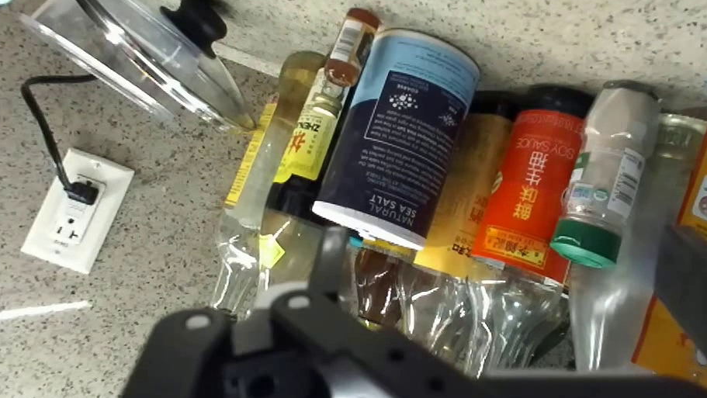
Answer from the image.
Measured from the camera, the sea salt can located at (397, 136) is 37.5 centimetres away.
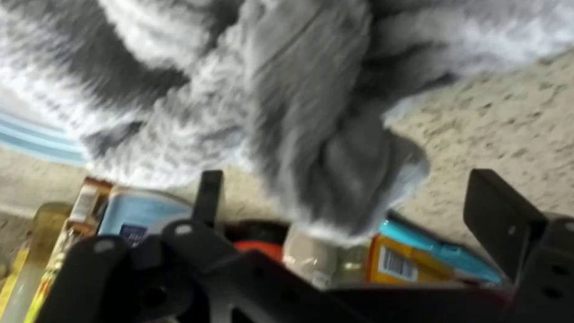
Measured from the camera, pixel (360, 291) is 9.8 centimetres away.
